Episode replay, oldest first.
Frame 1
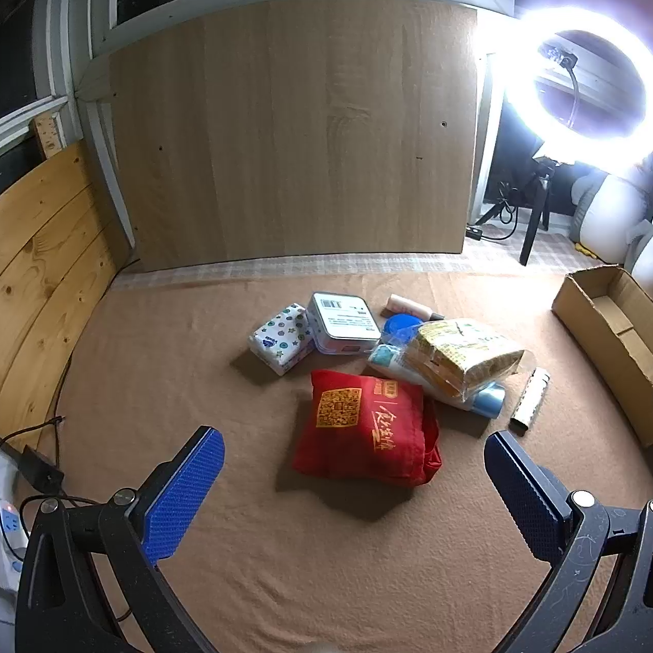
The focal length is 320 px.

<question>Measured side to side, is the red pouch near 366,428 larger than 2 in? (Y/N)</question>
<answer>Y</answer>
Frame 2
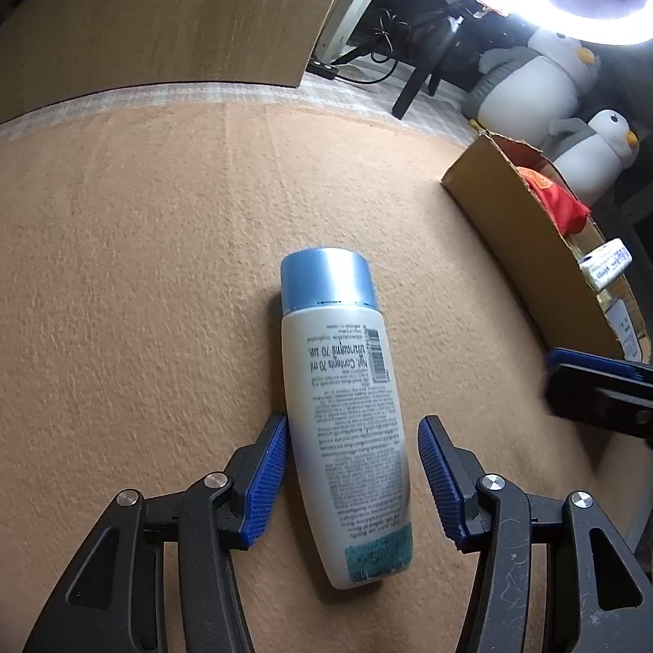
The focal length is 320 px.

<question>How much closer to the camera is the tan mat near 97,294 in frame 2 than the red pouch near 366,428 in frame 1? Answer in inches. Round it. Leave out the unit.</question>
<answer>5</answer>
